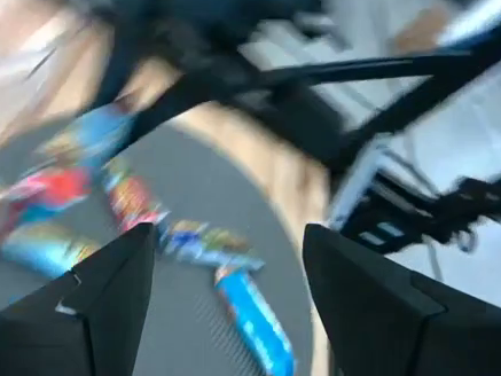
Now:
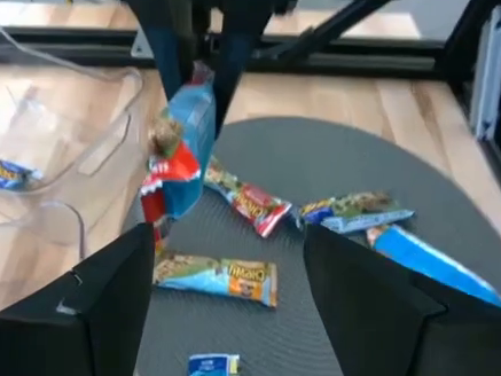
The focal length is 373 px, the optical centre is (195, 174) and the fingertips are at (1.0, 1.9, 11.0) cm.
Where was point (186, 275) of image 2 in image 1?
[34, 243]
